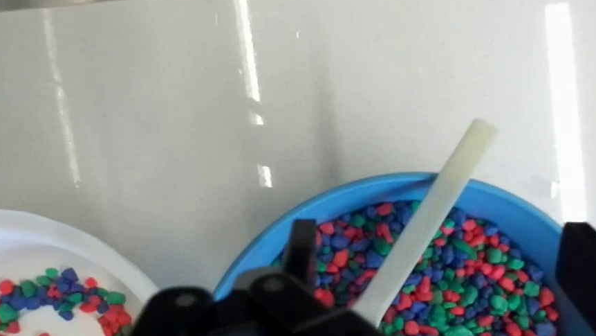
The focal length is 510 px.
**If you measured straight from the spot at pixel (252, 231) to the white bowl seen at (1, 228) with a ruler, what would you get? [millimeters]**
104

**So how far away from us is the white bowl seen at (1, 228) in this picture? [millimeters]**
200

**What depth would a depth sensor at the camera report for the spot at pixel (347, 147)? [millimeters]**
253

**Measure the spot at pixel (561, 88) to the spot at pixel (110, 48), straight line. [millimeters]**
222

**Estimate the distance between the camera and the spot at pixel (561, 88). [millimeters]**
252

**What distance is the spot at pixel (328, 20) from the camera at? [millimeters]**
250

**What's the distance to the spot at pixel (120, 5) from the camera position? [millimeters]**
249

**Judging from the image, how far is the spot at pixel (120, 5) from the spot at pixel (192, 158)? [millimeters]**
77

